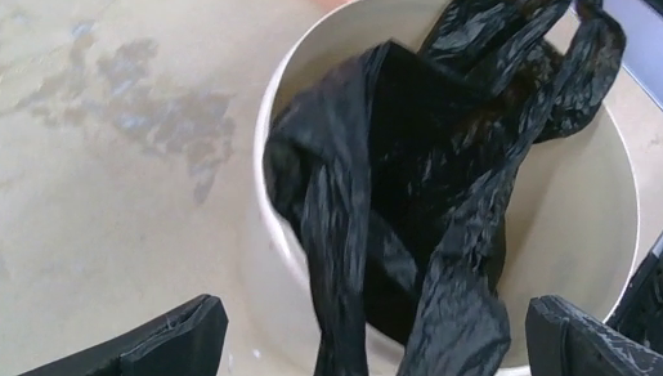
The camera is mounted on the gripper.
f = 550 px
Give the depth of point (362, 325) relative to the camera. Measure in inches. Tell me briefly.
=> The depth of point (362, 325) is 7.6in.
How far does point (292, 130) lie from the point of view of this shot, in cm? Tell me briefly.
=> The range from the camera to point (292, 130) is 22.3cm.
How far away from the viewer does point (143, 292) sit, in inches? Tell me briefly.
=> From the viewpoint of this photo, point (143, 292) is 18.5in away.
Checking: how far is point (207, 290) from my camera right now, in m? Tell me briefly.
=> The z-distance from the camera to point (207, 290) is 0.482m.
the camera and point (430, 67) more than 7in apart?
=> yes
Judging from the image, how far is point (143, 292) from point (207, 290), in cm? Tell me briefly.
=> Straight-line distance, point (143, 292) to point (207, 290): 5.0cm.
